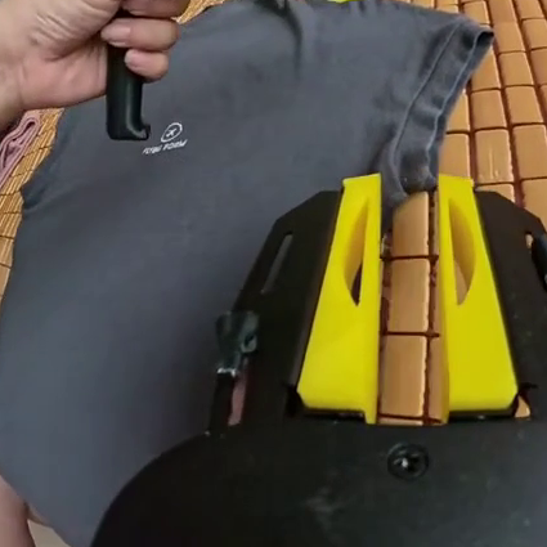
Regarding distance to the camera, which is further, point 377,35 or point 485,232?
point 377,35

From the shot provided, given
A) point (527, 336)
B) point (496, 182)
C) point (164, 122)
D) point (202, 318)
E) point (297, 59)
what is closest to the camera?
point (527, 336)

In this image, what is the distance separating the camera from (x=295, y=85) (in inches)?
11.05

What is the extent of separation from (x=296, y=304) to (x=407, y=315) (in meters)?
0.111

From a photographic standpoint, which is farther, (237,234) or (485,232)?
(237,234)

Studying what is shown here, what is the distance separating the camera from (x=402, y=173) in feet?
0.620

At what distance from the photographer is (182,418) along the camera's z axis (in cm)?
22.8

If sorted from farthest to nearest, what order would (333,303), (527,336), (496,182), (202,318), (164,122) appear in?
1. (164,122)
2. (202,318)
3. (496,182)
4. (333,303)
5. (527,336)

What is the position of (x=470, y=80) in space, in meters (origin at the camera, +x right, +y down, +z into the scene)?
(0.131, -0.132, 0.196)

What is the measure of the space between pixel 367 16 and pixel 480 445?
1.135 feet

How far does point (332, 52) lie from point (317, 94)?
53mm

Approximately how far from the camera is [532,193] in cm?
15.0

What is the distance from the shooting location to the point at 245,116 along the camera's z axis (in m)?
0.300

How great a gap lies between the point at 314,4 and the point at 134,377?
1.244 feet

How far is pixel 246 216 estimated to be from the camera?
25.3 centimetres

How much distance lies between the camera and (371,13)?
266 millimetres

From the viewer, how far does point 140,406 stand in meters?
0.250

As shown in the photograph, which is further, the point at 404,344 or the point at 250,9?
the point at 250,9

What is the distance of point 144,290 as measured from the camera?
284 mm

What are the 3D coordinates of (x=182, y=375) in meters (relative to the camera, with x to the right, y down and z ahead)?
(-0.061, 0.065, 0.237)

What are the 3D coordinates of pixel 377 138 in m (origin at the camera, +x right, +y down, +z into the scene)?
(0.064, -0.086, 0.212)

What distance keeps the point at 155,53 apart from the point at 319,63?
0.498 ft

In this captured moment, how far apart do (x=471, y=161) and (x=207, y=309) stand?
189 millimetres
